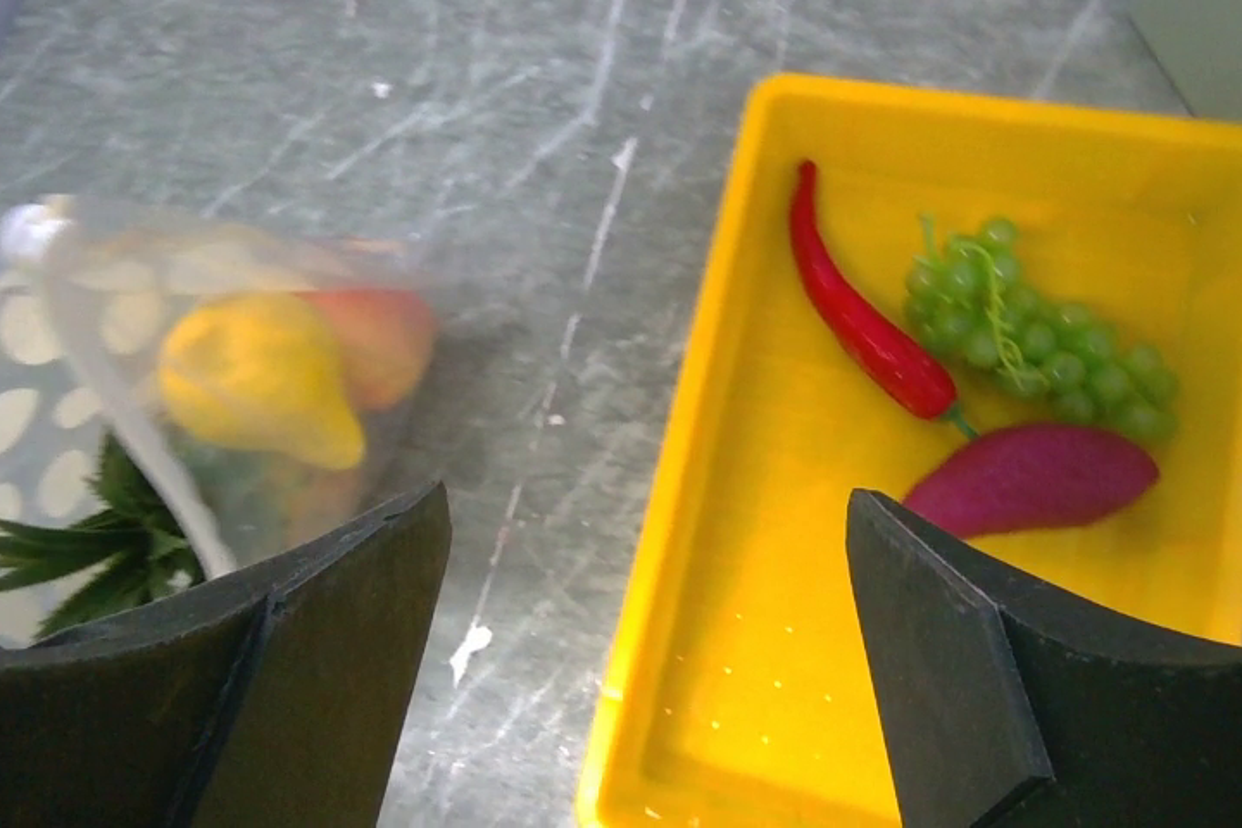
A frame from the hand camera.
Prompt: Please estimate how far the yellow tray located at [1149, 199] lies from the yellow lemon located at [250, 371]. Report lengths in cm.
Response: 42.7 centimetres

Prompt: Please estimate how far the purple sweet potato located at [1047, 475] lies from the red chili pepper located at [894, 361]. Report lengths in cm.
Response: 8.6 centimetres

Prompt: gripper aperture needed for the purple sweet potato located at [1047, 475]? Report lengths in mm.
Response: 46 millimetres

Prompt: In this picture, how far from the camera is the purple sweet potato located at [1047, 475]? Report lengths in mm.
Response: 327 millimetres

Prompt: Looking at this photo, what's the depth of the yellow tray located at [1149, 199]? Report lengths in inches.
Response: 14.7 inches

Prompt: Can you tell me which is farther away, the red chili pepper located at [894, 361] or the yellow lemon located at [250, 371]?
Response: the red chili pepper

